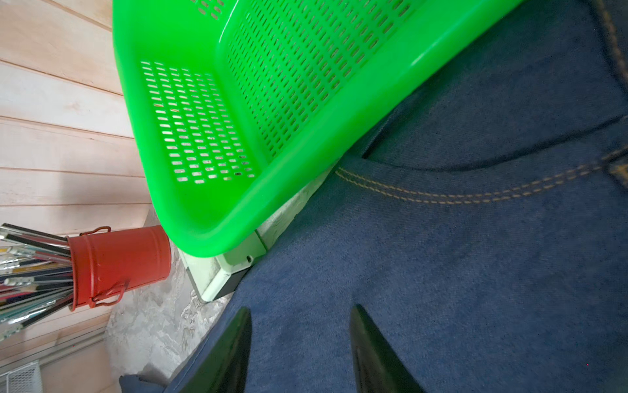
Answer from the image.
**Question:** how far in front of the tool tip is the denim at (463, 225), along the approach
**Answer:** Roughly 0.045 meters.

**Question:** Shift the hand to face the denim at (463, 225): how much over and up or down?
**Answer:** Adjust 0.093 meters to the right and 0.015 meters up.

**Question:** how far do my fingers have to go to hit the green basket at (258, 85), each way
**Answer:** Head 0.046 meters to the left, 0.080 meters up and 0.177 meters forward.

